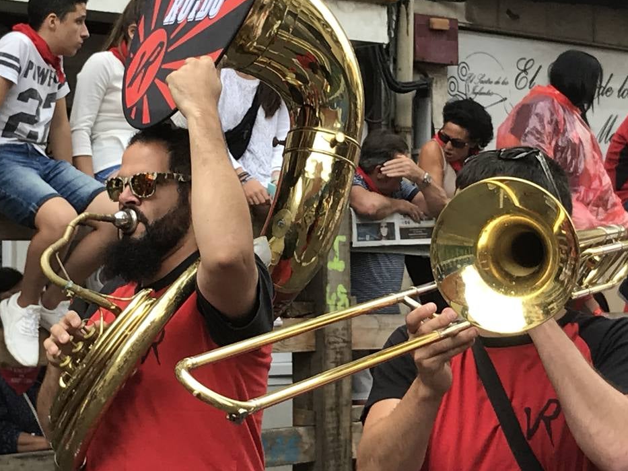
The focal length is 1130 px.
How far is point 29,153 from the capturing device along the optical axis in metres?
4.39

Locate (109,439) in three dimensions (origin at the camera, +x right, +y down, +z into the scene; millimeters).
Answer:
(-497, 496, 2734)

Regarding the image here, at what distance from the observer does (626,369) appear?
8.23 ft

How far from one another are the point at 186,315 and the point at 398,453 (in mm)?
619

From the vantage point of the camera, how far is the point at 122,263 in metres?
2.83

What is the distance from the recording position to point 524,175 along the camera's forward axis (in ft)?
8.53

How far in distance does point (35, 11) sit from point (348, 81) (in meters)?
2.13

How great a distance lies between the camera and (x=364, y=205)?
5.31 metres

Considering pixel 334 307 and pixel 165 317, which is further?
pixel 334 307

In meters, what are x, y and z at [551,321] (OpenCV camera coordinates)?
(0.50, 0.18, 2.37)

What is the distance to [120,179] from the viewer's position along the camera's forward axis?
2912 mm

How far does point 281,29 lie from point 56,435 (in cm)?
115

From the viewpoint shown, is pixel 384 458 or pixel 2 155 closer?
pixel 384 458

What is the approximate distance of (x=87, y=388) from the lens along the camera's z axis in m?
2.67

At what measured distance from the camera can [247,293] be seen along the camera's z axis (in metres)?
2.55

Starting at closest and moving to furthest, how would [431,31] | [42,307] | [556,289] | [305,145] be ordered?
[556,289] → [305,145] → [42,307] → [431,31]

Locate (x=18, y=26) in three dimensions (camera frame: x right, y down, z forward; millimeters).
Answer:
(-1221, -864, 4648)

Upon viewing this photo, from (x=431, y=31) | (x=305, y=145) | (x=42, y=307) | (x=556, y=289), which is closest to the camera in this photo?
(x=556, y=289)

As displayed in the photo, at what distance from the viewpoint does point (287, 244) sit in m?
2.93

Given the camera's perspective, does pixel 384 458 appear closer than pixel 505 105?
Yes

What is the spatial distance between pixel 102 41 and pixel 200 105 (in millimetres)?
5766

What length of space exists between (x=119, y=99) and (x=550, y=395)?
2947 mm

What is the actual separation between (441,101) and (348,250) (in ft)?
15.7
